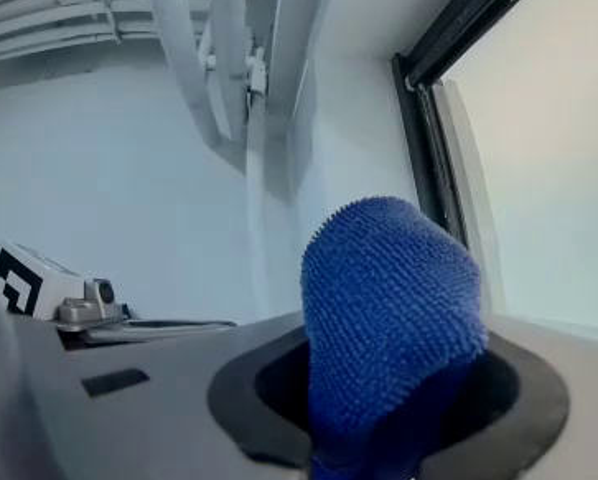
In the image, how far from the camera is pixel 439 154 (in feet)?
1.744

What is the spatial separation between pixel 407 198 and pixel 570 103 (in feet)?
1.449

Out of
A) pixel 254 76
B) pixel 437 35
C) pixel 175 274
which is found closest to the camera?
pixel 437 35

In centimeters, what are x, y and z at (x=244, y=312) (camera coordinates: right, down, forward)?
(-33.8, 44.1, 161.7)

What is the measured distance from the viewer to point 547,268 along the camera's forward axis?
0.339m

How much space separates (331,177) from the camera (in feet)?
1.899

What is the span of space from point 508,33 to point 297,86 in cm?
97.0

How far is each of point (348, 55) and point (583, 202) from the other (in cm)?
72.2

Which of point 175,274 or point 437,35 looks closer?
point 437,35

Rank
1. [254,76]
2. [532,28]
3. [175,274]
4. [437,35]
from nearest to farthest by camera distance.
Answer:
[532,28] → [437,35] → [254,76] → [175,274]

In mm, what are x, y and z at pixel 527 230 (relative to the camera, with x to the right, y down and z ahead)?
(462, 6, 374)

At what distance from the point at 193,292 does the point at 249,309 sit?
346mm

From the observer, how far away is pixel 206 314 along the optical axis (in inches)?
62.64

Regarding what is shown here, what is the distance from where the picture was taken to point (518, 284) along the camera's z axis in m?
0.422

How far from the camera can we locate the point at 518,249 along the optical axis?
40.8 cm

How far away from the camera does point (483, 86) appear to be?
1.319ft

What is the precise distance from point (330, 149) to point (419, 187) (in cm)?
25.5

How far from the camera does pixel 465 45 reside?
0.353 metres

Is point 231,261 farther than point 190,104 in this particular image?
Yes

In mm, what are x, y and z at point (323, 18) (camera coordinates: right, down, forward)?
(20, -556, 489)

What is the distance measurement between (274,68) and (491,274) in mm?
1142

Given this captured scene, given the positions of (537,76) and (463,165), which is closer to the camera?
(537,76)

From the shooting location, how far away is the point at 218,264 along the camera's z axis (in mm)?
1621
